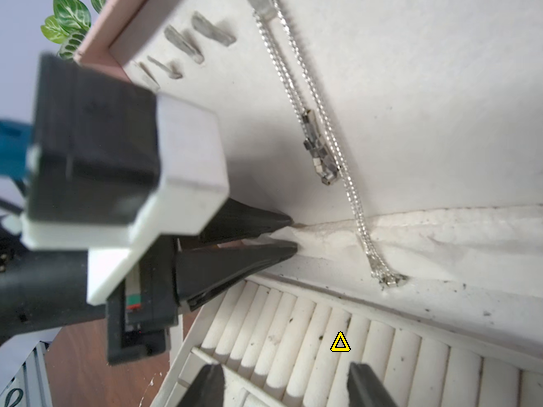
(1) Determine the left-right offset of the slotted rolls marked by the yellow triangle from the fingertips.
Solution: 44mm to the right
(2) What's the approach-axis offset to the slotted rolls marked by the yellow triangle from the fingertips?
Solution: 75mm
